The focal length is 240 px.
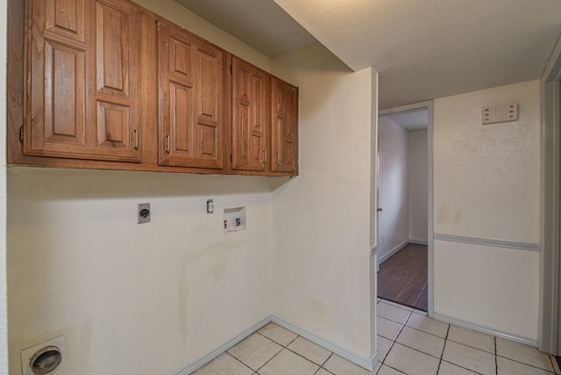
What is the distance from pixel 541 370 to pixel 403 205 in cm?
347

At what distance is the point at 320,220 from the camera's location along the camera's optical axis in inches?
82.7

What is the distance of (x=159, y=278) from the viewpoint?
5.20 feet

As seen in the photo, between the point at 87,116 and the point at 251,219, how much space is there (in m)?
1.44

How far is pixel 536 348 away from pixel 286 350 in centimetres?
206

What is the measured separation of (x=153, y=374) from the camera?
1.58 m

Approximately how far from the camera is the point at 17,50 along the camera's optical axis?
0.88 metres

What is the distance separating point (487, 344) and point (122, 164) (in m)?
3.04

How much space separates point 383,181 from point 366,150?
2.53 m

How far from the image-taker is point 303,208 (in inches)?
86.7

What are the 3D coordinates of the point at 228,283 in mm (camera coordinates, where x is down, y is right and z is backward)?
(799, -436, -2023)

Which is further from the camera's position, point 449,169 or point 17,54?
point 449,169

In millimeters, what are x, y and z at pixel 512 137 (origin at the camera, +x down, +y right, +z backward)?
(-431, 2002, -2090)

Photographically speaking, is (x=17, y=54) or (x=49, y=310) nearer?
(x=17, y=54)

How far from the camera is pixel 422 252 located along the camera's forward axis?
181 inches

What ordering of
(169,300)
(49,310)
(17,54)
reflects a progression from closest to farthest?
(17,54) < (49,310) < (169,300)

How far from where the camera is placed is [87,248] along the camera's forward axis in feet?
4.25

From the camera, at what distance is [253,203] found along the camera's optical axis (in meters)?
2.24

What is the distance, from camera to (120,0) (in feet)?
3.70

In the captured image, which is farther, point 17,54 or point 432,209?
point 432,209

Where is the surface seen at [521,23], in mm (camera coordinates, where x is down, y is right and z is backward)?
(-868, 1274, -1281)

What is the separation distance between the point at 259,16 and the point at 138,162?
1.40m

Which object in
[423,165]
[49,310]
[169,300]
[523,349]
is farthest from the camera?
[423,165]
